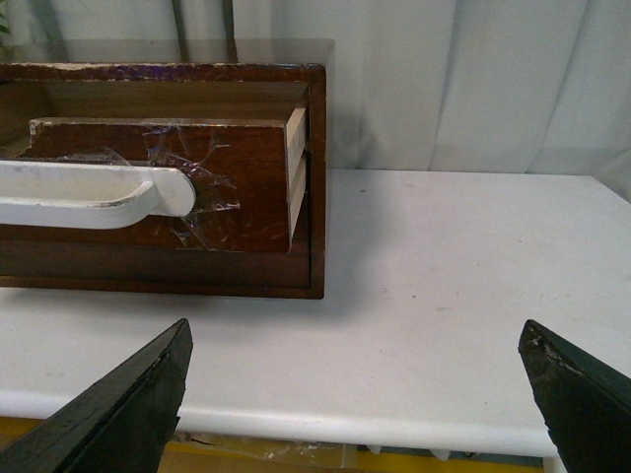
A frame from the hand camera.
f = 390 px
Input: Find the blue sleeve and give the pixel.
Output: not in the image
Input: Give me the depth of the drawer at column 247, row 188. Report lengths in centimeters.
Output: around 21.6 centimeters
